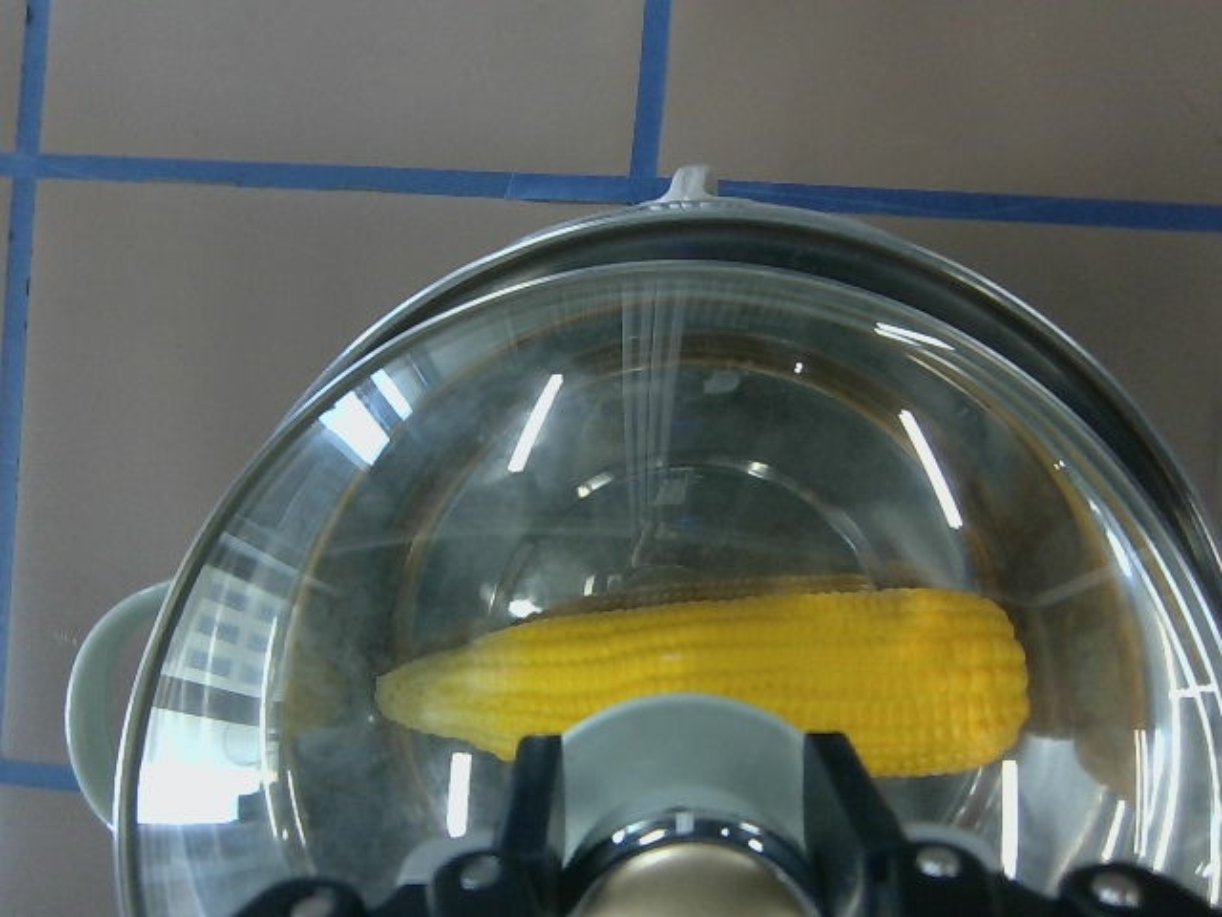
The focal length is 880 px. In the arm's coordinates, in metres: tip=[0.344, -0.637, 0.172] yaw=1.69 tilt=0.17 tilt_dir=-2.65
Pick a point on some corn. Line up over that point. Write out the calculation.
Corn: pixel (913, 673)
Going straight down, the gripper lands at: (682, 784)
Gap right in the image ≈ 0.060 m
Gap up in the image ≈ 0.006 m
Image right, in the arm's axes = (cos(yaw), sin(yaw)) = (cos(1.69), sin(1.69)) = (-0.119, 0.993)
Image up, in the arm's axes = (-sin(yaw), cos(yaw)) = (-0.993, -0.119)
Move = gap right · image right + gap up · image up = 0.060 · (-0.119, 0.993) + 0.006 · (-0.993, -0.119) = (-0.013, 0.059) m
Target = tip + move = (0.344, -0.637) + (-0.013, 0.059) = (0.331, -0.578) m
Distance to move = √((-0.013)² + 0.059²) = 0.060 m
Lined up before the move (within 0.02 m)? 0.060 ≥ 0.02, so no
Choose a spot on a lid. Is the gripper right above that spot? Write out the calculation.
Lid: pixel (697, 402)
Going straight down, the gripper lands at: (682, 784)
Gap right in the image ≈ 0.007 m
Gap up in the image ≈ 0.081 m
Image right, in the arm's axes = (cos(yaw), sin(yaw)) = (cos(1.69), sin(1.69)) = (-0.119, 0.993)
Image up, in the arm's axes = (-sin(yaw), cos(yaw)) = (-0.993, -0.119)
Move = gap right · image right + gap up · image up = 0.007 · (-0.119, 0.993) + 0.081 · (-0.993, -0.119) = (-0.081, -0.003) m
Target = tip + move = (0.344, -0.637) + (-0.081, -0.003) = (0.263, -0.640) m
Distance to move = √((-0.081)² + (-0.003)²) = 0.081 m
Lined up (within 0.02 m)? 0.081 ≥ 0.02, so no
